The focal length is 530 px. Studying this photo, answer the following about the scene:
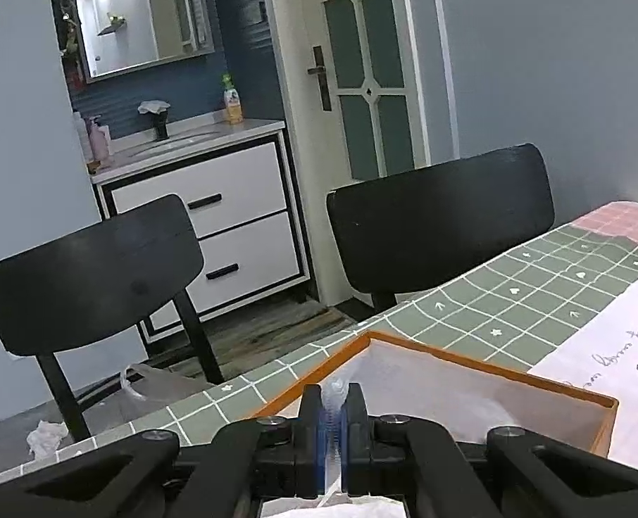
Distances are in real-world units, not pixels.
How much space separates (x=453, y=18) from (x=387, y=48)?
0.420m

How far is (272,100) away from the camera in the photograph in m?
2.082

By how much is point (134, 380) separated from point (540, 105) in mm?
954

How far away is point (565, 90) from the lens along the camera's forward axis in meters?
0.955

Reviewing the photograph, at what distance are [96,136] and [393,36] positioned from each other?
129.9cm

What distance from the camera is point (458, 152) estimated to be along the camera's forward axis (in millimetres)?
1306

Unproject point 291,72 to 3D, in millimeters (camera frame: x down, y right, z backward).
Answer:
(-705, -108, -1903)

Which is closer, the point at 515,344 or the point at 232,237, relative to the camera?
the point at 515,344

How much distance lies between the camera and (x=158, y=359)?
1.957 m

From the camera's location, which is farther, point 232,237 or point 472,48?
point 232,237

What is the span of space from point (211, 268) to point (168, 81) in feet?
2.918

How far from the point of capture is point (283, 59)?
187.9cm

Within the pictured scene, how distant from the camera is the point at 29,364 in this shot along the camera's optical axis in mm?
1685

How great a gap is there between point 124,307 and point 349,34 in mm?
1252

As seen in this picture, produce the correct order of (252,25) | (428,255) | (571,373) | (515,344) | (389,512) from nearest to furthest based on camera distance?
(389,512), (571,373), (515,344), (428,255), (252,25)

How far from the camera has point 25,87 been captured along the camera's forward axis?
4.782ft

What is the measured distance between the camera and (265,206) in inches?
83.39

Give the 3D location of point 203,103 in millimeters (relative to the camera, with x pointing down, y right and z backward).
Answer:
(-717, -537, -2325)

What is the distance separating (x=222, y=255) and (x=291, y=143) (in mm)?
519

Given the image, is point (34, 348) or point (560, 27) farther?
point (560, 27)

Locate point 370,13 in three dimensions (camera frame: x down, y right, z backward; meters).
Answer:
(-0.787, 0.160, -1.549)

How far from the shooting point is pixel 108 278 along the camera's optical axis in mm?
872

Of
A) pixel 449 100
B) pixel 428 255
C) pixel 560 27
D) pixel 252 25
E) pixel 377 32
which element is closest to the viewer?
pixel 428 255
